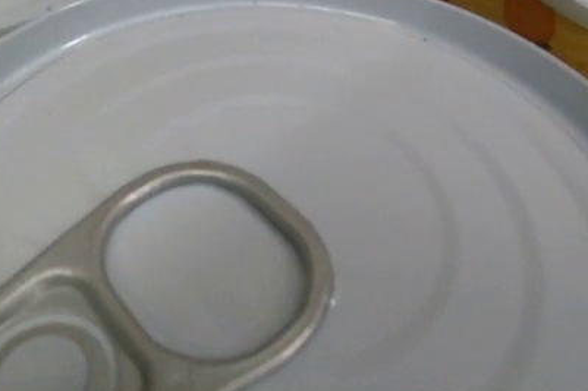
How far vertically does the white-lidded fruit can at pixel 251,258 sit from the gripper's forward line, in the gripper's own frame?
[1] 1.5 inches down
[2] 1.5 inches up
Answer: 2
